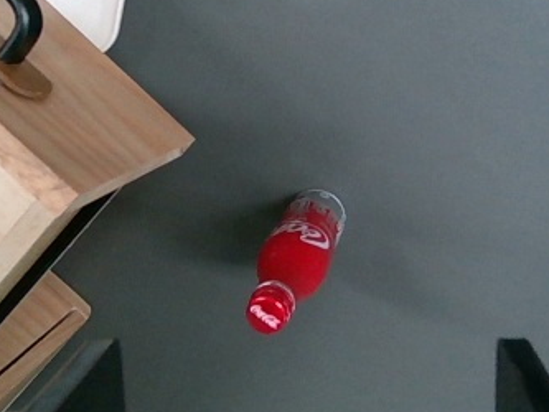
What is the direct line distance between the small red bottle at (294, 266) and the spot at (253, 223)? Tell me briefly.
Just about 15.7 cm.
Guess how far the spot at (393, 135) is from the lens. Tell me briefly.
Somewhere near 55.7 cm.
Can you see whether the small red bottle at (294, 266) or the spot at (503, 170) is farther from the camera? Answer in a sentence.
The spot at (503, 170) is deeper.
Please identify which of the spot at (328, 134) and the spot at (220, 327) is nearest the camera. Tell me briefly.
The spot at (328, 134), by the look of it.
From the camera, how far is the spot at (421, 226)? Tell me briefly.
57.9 cm, roughly.
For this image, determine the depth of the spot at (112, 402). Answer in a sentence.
It's roughly 14.8 cm from the lens.
